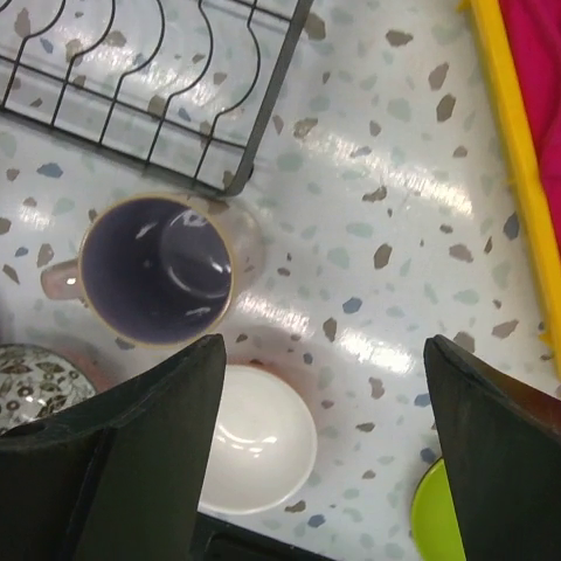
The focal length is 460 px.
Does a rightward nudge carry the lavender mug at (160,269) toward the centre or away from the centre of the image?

toward the centre

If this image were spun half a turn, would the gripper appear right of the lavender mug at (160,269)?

no

